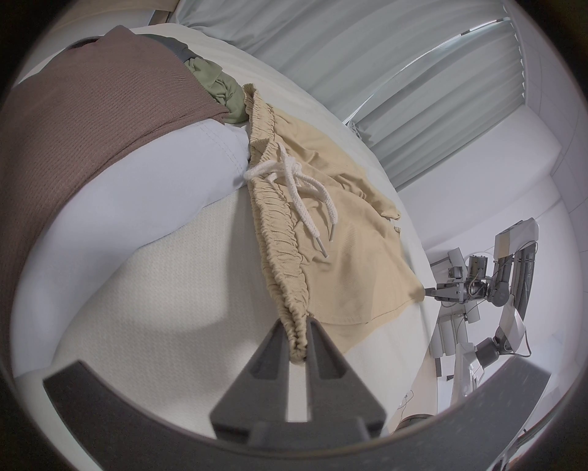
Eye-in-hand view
(1) From where the camera stands, is the spot at 254,170 or the spot at 372,195 closer? Answer in a sentence.
Solution: Of the spot at 254,170 and the spot at 372,195, the lower depth value goes to the spot at 254,170.
(2) From where the camera stands, is the spot at 325,153 or the spot at 423,242 closer? Answer in a sentence.
Solution: Of the spot at 325,153 and the spot at 423,242, the lower depth value goes to the spot at 325,153.
(3) From where the camera stands, is the spot at 292,314 or the spot at 351,181 closer? Answer in a sentence.
Solution: Of the spot at 292,314 and the spot at 351,181, the lower depth value goes to the spot at 292,314.
(4) The spot at 325,153 — depth? A rough figure will do. Tell me briefly.
Solution: The camera is separated from the spot at 325,153 by 242mm.
(5) What's the as-the-crow-flies distance from the spot at 292,314 to the spot at 254,170? A rough figure will do. Answer in a sentence.
Solution: The Euclidean distance from the spot at 292,314 to the spot at 254,170 measures 112mm.
